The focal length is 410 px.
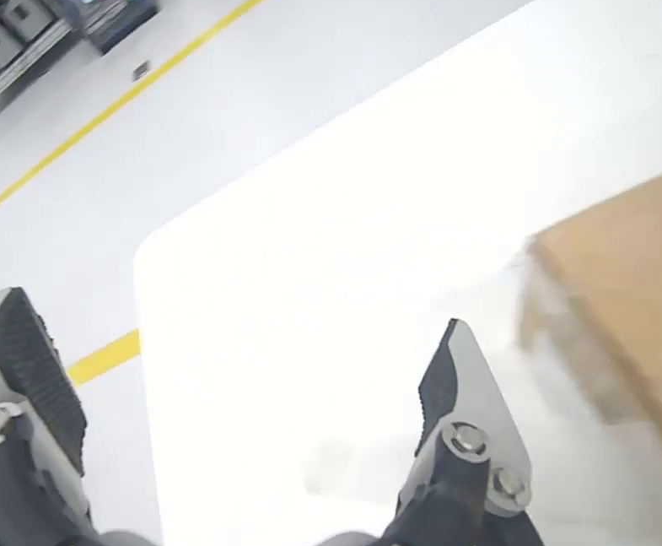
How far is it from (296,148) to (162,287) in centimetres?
25.1

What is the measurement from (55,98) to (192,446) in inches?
114.96

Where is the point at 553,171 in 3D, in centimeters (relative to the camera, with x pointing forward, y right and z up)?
(41.5, 19.9, 9.1)

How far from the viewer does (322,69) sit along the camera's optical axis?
1.588 meters

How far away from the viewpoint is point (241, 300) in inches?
18.04

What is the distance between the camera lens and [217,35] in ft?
6.463

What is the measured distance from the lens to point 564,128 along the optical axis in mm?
432

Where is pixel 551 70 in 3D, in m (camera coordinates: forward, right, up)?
(0.466, 0.222, 0.205)

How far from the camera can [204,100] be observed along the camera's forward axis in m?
1.768

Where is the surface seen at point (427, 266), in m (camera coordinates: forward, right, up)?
(0.411, 0.090, 0.006)

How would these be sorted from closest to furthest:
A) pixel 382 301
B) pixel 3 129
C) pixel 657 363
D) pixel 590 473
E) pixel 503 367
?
pixel 657 363 < pixel 590 473 < pixel 503 367 < pixel 382 301 < pixel 3 129

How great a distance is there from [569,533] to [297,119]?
145.5 cm

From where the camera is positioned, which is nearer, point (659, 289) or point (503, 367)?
point (659, 289)

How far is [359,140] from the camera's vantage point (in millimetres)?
505

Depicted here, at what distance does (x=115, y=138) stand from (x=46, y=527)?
7.318ft

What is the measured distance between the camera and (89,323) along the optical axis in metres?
1.389

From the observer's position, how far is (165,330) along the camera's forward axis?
0.472m

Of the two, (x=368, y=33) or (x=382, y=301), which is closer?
(x=382, y=301)

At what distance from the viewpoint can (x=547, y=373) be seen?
0.341 metres

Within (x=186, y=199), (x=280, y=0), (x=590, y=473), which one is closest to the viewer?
(x=590, y=473)

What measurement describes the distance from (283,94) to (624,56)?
132.7 cm

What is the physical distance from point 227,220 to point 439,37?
1.275 metres
